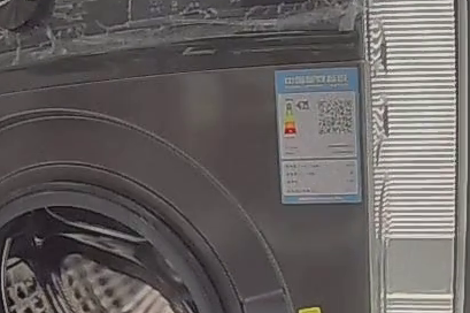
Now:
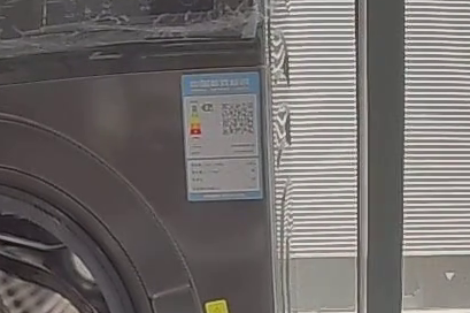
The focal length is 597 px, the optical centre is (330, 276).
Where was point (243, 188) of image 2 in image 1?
[340, 191]
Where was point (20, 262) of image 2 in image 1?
[111, 254]
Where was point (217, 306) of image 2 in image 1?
out of view
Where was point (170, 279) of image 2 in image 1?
[262, 285]
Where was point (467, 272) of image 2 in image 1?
out of view
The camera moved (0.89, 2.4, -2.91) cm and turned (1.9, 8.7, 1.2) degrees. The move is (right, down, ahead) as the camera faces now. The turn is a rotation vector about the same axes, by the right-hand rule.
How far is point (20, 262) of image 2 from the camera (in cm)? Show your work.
Match in image 1: (111, 254)
Lens distortion: too large to triangulate
Estimated depth ≈ 57.2 cm
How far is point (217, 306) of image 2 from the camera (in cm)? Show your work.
Match in image 1: out of view, so can't triangulate
Estimated depth ≈ 54.6 cm
